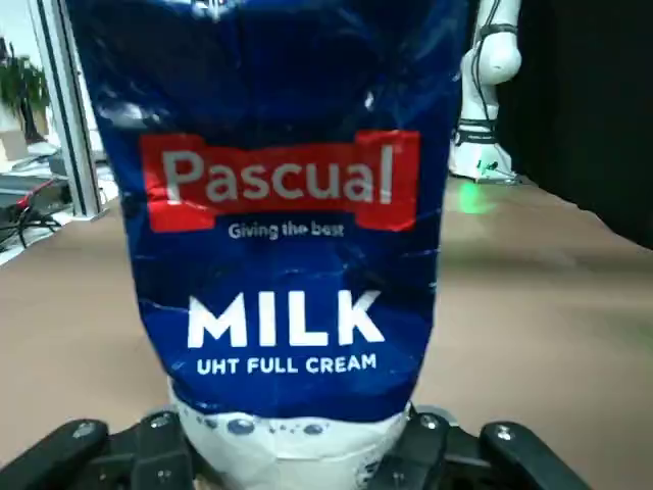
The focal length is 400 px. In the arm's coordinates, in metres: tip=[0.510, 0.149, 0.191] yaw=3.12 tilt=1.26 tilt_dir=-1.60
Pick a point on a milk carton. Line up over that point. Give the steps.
Milk carton: pixel (286, 225)
Spot straight below the gripper: below the image
Offset right in the image ≈ -0.001 m
Offset up in the image ≈ -0.051 m, ignoring height (the point only appears above the landing spot because of the viewpoint)
Image right, in the arm's axes = (cos(yaw), sin(yaw)) = (cos(3.12), sin(3.12)) = (-1.000, 0.022)
Image up, in the arm's axes = (-sin(yaw), cos(yaw)) = (-0.022, -1.000)
Move = offset right × image right + offset up × image up = -0.001 × (-1.000, 0.022) + (-0.051) × (-0.022, -1.000) = (0.002, 0.051) m
Goal = tip + move = (0.510, 0.149) + (0.002, 0.051) = (0.512, 0.200) m
Length of the move = √(0.002² + 0.051²) = 0.051 m
Lined up before the move (within 0.02 m)? 0.051 ≥ 0.02, so no
